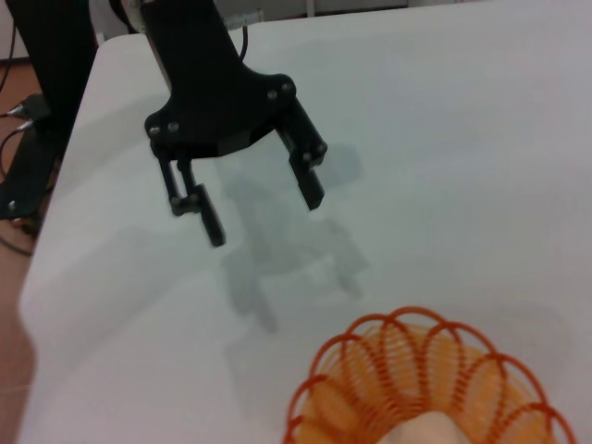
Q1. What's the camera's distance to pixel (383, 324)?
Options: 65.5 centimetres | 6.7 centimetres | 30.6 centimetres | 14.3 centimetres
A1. 30.6 centimetres

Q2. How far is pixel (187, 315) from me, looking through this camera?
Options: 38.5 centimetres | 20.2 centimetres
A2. 38.5 centimetres

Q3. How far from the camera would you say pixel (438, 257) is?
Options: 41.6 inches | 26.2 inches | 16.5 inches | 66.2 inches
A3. 16.5 inches

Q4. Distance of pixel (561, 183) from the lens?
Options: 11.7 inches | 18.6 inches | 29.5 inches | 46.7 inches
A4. 18.6 inches

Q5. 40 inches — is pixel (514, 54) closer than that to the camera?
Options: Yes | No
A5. Yes

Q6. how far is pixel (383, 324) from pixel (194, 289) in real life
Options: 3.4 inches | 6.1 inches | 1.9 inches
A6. 6.1 inches

